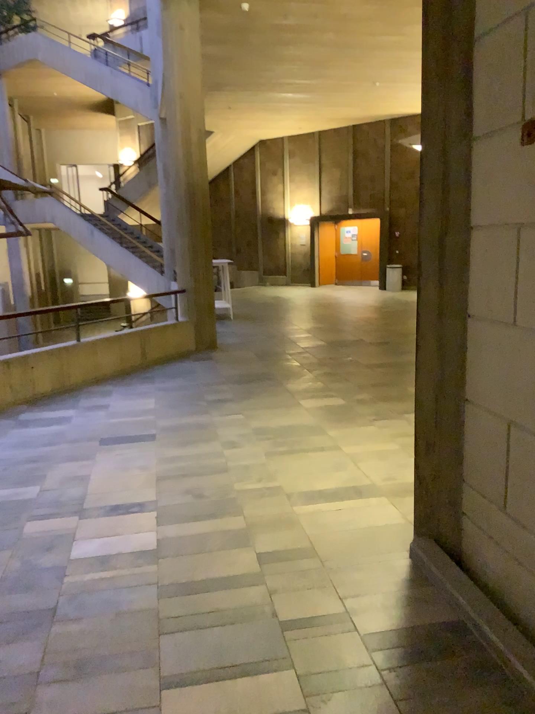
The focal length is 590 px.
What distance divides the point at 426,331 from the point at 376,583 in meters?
1.21

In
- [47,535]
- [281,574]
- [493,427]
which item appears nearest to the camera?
[493,427]

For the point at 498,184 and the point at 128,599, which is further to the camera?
the point at 128,599

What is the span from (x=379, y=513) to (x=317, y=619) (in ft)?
3.43

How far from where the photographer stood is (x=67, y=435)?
4.99m

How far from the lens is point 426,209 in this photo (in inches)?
109

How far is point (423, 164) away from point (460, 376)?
101cm

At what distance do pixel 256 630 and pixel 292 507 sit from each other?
3.74 feet

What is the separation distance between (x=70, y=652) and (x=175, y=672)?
1.49 feet

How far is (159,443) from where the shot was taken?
473 cm

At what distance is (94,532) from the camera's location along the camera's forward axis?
10.9ft

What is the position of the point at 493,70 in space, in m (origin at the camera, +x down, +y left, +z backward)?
(-1.12, -0.91, -2.38)

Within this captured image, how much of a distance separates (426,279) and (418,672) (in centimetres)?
169

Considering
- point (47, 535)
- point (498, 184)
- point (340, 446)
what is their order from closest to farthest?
point (498, 184), point (47, 535), point (340, 446)

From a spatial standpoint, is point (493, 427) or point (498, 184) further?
point (493, 427)

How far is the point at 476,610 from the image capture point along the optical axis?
244cm

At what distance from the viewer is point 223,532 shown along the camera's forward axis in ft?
10.8

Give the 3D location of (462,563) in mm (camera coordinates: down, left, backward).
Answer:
(1044, -957, -2891)

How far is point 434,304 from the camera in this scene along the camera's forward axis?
286cm

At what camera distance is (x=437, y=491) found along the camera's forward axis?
3.00 m

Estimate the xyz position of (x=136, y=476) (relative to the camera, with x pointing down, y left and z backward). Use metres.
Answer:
(0.88, 0.89, -4.07)

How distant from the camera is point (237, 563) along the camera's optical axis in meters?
2.96
